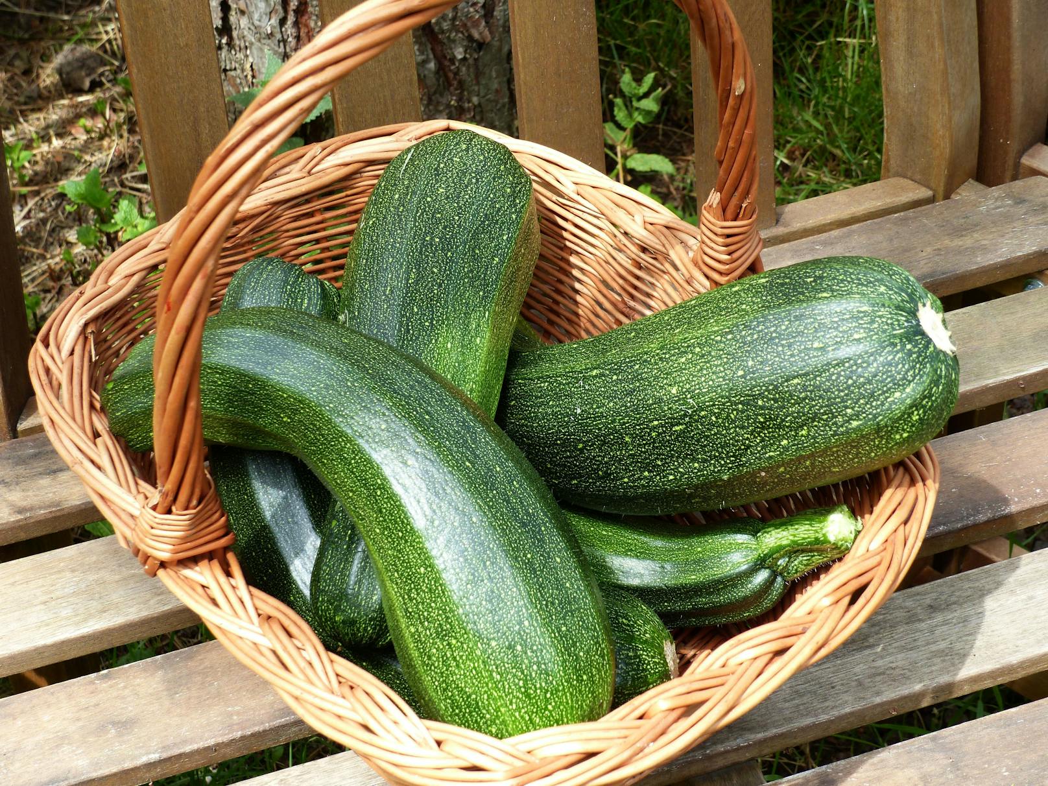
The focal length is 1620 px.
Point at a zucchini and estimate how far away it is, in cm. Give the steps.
Position in the image: (413, 510)
Endpoints: (212, 316), (606, 706)
Apparent size = sqrt((606 - 212)^2 + (706 - 316)^2) = 554 px
Real size ≈ 25.9 cm
Depth = focal length * real size / apparent size = 1620 * 25.9 / 554 = 75.7 cm
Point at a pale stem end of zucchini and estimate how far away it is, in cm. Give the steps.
Position in the image: (807, 540)
Endpoints: (758, 558), (859, 521)
Apparent size = sqrt((859 - 758)^2 + (558 - 521)^2) = 108 px
Real size ≈ 5.4 cm
Depth = focal length * real size / apparent size = 1620 * 5.4 / 108 = 81.0 cm
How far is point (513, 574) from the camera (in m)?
0.738
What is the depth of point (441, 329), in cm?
88.3
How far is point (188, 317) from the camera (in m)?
0.689
